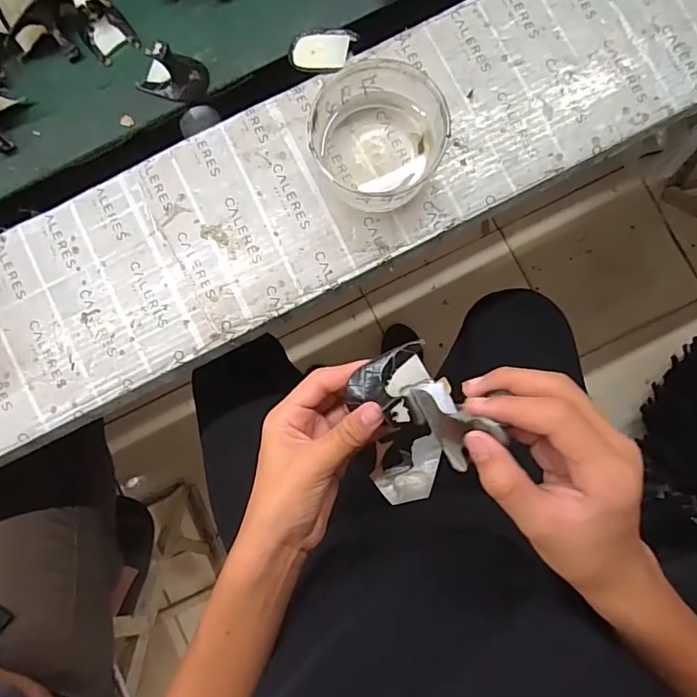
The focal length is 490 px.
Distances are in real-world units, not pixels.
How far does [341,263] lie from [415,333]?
34.40 inches

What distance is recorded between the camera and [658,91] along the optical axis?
0.474 m

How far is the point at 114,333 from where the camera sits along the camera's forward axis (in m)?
0.470

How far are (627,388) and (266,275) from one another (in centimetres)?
110.9

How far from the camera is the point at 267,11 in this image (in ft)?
1.690

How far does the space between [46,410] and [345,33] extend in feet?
1.546

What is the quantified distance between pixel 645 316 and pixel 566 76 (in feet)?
3.365

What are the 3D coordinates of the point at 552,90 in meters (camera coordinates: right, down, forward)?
(0.197, -0.250, 0.477)

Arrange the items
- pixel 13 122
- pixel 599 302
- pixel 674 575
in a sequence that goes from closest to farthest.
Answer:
pixel 13 122 → pixel 674 575 → pixel 599 302

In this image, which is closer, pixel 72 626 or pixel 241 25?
pixel 241 25

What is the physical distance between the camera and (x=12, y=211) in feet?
1.829

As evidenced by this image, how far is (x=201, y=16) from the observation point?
1.702 feet

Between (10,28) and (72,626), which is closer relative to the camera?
(10,28)

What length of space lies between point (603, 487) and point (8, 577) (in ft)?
2.077

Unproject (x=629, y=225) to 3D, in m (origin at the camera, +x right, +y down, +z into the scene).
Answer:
(0.760, -0.332, 1.332)

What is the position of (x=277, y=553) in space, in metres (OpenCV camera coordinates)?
(-0.047, 0.136, 0.328)

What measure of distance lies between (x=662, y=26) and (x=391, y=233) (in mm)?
333

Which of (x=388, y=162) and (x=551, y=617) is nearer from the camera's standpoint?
(x=551, y=617)

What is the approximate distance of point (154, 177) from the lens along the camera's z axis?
0.483m

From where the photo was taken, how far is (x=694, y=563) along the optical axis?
108.4 centimetres

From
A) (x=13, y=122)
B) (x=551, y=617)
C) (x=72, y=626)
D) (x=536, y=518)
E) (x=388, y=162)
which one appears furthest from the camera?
(x=72, y=626)

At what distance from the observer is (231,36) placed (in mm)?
515

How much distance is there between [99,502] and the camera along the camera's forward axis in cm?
69.7
